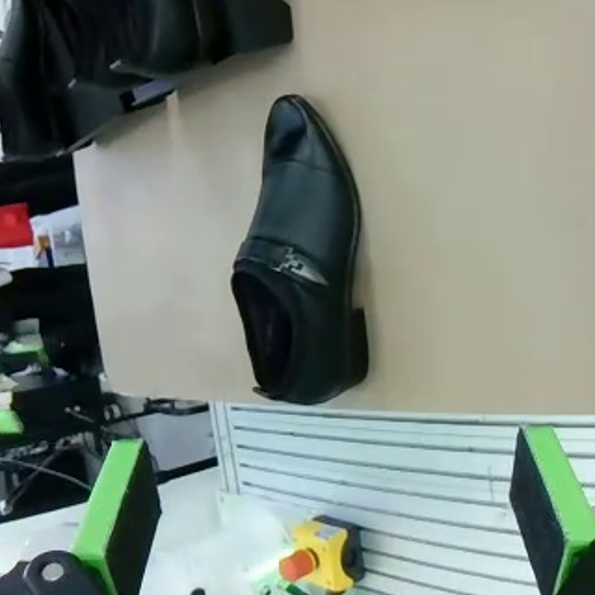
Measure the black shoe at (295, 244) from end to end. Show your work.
Real size ≈ 26.8 cm
Endpoints: (288, 97), (304, 402)
Size in pixels = √((304 - 288)² + (402 - 97)²) = 305 px
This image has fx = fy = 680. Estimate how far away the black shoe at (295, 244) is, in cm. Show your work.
Depth = focal length × real size / size in pixels = 680 × 26.8 / 305 = 59.8 cm
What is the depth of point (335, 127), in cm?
60.3
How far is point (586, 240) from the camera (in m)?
0.438
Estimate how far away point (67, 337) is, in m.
2.059
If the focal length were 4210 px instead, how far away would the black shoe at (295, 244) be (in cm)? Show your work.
Depth = focal length × real size / size in pixels = 4210 × 26.8 / 305 = 369.9 cm
